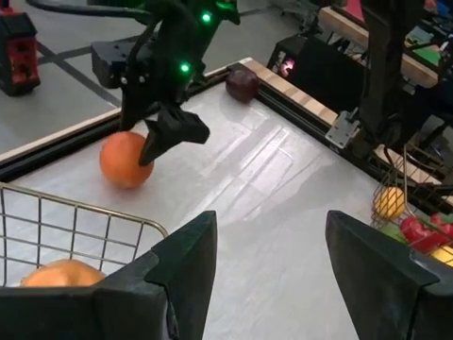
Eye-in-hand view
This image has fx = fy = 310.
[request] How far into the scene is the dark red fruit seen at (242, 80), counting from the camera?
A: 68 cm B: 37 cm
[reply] A: 68 cm
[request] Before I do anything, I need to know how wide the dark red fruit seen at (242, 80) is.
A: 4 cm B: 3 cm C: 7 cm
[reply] C: 7 cm
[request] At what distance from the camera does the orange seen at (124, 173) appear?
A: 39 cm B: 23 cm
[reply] A: 39 cm
